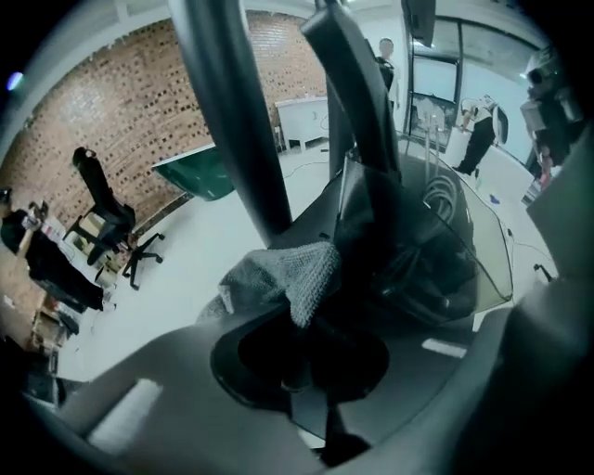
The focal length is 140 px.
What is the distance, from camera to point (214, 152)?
1.16 m

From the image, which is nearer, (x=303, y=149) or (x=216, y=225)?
(x=216, y=225)

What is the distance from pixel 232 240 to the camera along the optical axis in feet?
3.48

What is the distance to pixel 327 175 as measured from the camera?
1.50 metres

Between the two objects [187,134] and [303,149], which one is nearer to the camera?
[187,134]

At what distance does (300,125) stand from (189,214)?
6.931 feet

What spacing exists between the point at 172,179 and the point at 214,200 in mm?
540

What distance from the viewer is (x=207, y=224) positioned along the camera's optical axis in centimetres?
125.6

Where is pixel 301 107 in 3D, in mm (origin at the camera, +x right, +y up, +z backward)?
(42, 1968, -1704)

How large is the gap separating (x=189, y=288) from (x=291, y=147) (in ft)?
8.68

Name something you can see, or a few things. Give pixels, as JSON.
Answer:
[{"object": "pole", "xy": [232, 120]}]

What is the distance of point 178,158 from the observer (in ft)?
3.08

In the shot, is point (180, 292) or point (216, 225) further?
point (216, 225)

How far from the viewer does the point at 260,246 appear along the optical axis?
3.252 feet

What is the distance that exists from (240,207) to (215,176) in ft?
1.56

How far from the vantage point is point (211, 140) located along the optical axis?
4.909 feet

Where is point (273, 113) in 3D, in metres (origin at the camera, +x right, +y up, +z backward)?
(-0.398, 1.934, -1.794)

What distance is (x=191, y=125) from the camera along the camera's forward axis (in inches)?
48.16
